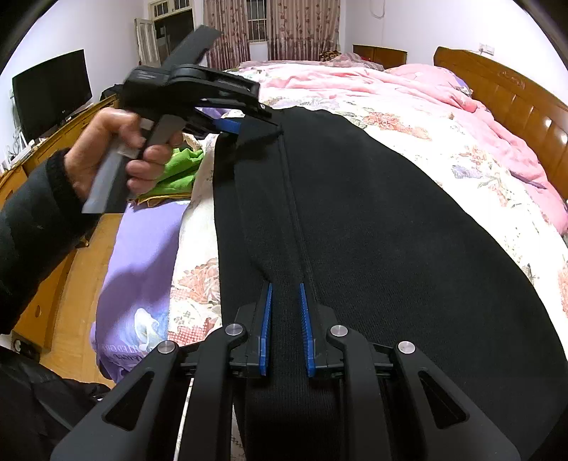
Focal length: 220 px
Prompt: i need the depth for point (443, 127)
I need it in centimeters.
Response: 36.6 centimetres from the camera.

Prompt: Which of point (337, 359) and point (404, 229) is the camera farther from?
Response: The farther one is point (404, 229).

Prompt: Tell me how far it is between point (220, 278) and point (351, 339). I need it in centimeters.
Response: Around 10.4 centimetres.

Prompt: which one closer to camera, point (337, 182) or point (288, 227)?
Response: It looks like point (288, 227) is nearer.

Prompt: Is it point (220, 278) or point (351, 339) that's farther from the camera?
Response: point (220, 278)

